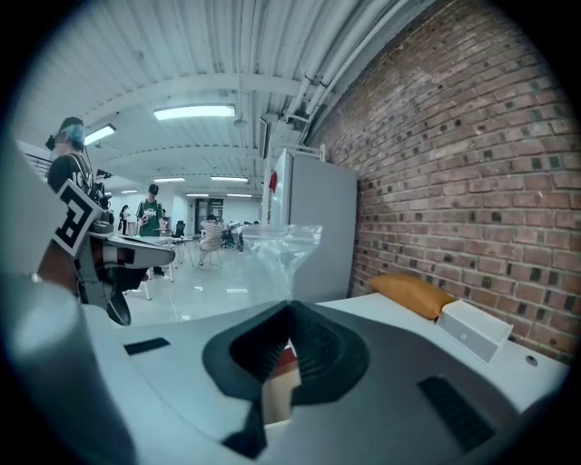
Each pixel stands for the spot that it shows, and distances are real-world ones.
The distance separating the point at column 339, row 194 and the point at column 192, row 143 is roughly 364 cm.
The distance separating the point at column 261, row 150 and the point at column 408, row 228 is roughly 298 cm.
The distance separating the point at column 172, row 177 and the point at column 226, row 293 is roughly 428 cm.
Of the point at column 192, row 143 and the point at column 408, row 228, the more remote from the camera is the point at column 192, row 143.
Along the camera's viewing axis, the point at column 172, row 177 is 337 cm out.
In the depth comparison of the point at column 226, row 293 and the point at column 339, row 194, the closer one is the point at column 339, row 194.
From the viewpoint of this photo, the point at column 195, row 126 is 193 cm away.
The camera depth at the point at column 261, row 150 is 260 cm.
